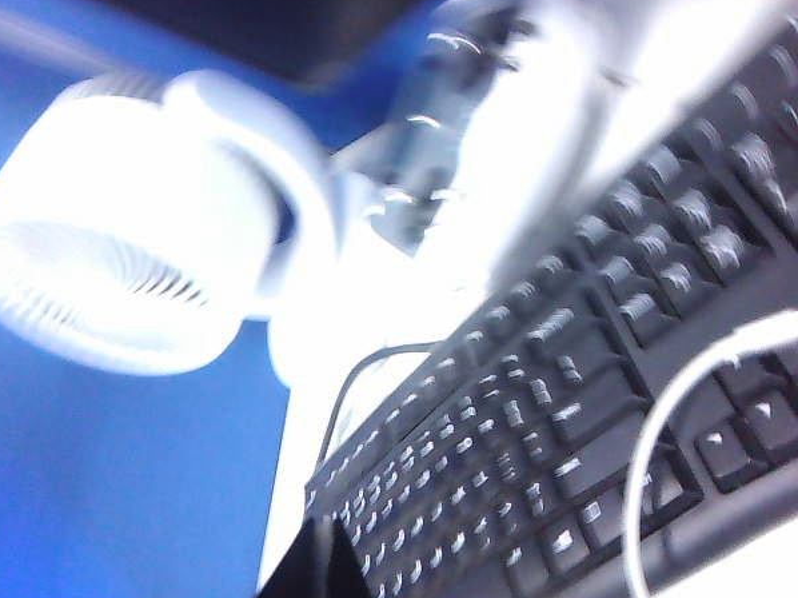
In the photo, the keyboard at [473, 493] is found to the right of the gripper.
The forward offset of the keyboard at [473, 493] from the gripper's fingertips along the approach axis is 13.9 cm.
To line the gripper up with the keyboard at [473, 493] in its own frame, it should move 5.2 cm to the right and 15.8 cm down.
